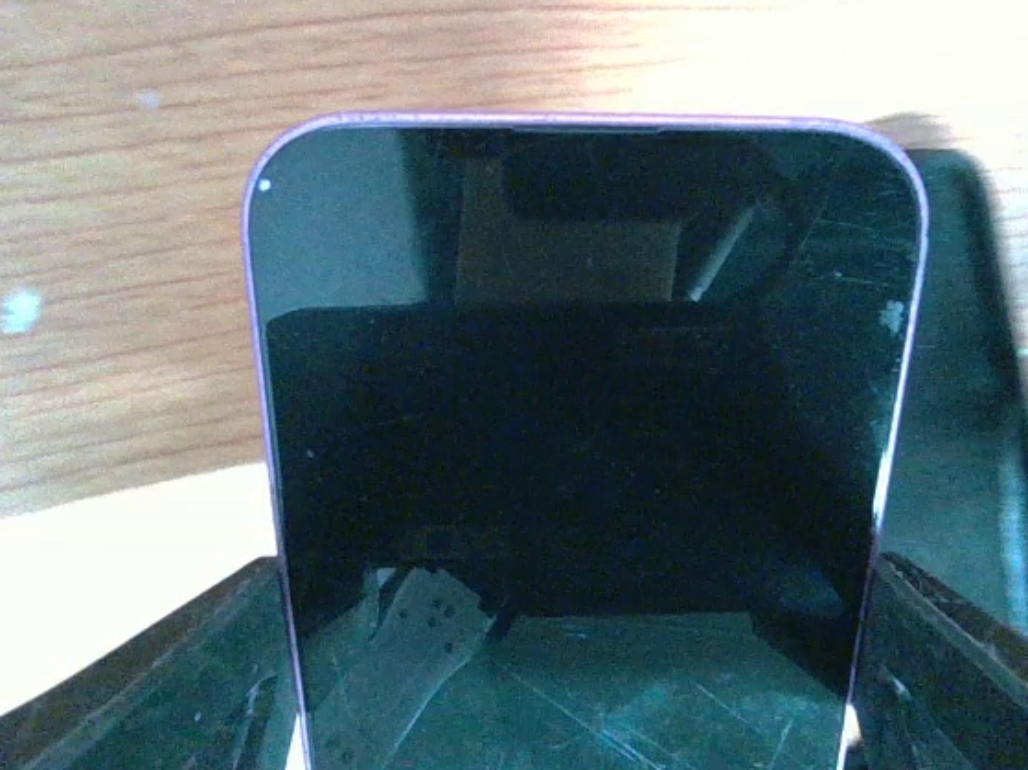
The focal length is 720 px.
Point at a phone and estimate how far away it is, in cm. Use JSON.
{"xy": [583, 361], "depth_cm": 7.9}
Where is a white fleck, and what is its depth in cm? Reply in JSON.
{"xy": [21, 305], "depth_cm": 9.8}
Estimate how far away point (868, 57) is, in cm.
13.1
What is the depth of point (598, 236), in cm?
7.5
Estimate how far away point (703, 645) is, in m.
0.09
